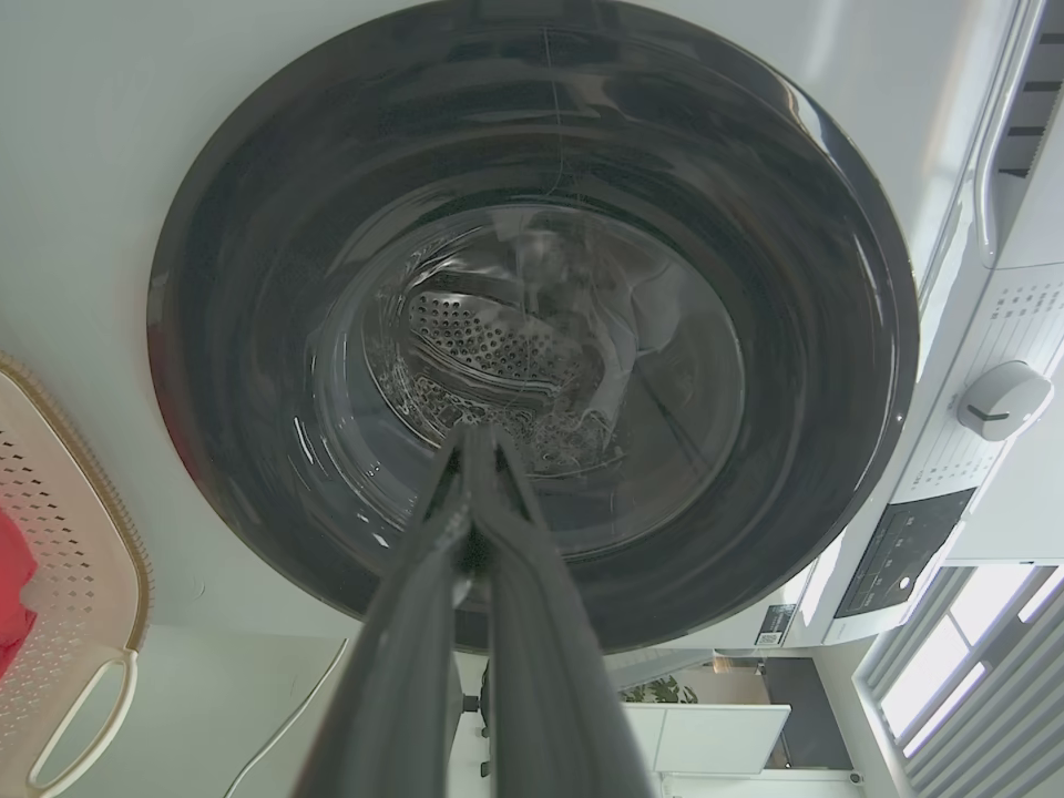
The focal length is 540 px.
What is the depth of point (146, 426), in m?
0.420
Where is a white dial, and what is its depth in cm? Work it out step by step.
Position in the image: (1003, 400)
Edge pixels: (981, 375), (1025, 425)
Apparent size = √((1025 - 981)² + (425 - 375)²) = 67 px
Physical size ≈ 4.6 cm
Distance = focal length × physical size / apparent size = 540 × 4.6 / 67 = 37.1 cm
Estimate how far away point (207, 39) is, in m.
0.272
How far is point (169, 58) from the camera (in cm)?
27.9
